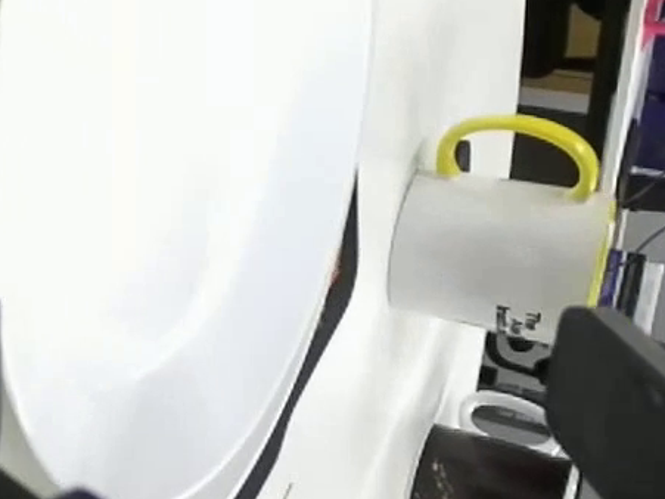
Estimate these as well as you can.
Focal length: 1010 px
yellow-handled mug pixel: column 493, row 251
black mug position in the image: column 488, row 492
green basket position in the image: green basket not visible
